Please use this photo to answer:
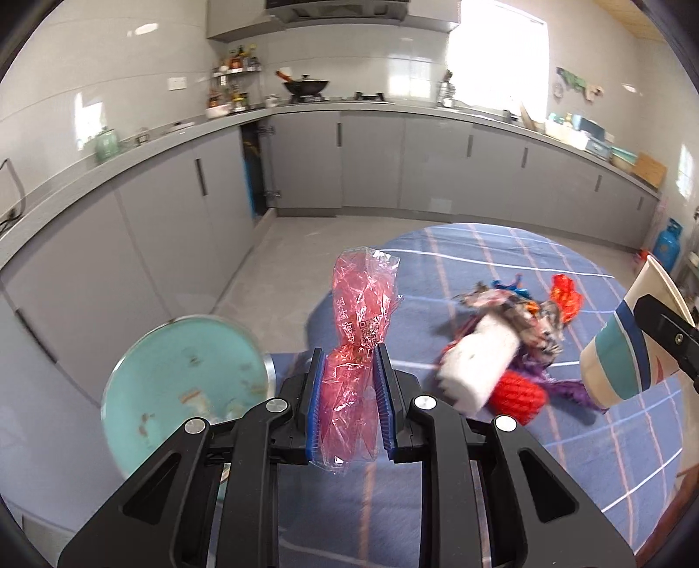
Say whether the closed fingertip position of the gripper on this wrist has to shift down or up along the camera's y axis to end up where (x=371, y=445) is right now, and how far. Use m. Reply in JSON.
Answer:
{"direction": "down", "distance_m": 0.031}

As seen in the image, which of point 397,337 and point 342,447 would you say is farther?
point 397,337

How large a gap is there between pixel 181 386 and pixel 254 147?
1643mm

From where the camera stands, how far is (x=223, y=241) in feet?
3.619

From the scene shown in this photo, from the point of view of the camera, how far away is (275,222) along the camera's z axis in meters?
1.802

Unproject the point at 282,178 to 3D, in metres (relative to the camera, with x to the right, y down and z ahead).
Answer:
(-0.422, -0.725, 1.659)

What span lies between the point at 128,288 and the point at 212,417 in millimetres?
481

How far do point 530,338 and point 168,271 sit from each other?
924 mm

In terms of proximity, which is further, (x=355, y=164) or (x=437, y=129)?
(x=355, y=164)

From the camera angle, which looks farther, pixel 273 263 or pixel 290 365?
pixel 273 263

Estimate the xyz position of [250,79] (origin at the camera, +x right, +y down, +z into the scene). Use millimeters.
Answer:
(-764, -1678, 1607)

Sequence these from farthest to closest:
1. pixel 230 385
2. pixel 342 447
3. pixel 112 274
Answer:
pixel 112 274 → pixel 230 385 → pixel 342 447

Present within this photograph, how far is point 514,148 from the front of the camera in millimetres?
1349

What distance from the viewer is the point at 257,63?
1.483 m

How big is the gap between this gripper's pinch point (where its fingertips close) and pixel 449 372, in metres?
0.101

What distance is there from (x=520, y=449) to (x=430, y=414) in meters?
0.028

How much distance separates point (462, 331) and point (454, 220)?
1.734m

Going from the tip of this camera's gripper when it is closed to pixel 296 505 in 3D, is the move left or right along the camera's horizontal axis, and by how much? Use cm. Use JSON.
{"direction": "left", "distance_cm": 3.6}

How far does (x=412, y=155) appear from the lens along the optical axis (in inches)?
59.35

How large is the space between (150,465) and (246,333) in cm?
25.2

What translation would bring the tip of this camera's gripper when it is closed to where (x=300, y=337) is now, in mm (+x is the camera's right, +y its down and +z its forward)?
(-178, 163, 918)

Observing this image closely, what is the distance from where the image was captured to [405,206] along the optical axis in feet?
5.725

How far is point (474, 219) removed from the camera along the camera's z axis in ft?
5.719

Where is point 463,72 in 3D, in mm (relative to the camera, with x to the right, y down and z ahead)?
(933, -1694, 1474)

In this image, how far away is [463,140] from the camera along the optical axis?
1.383 meters

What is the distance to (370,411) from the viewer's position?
0.106m

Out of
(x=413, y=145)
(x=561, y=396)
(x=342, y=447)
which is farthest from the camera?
(x=413, y=145)
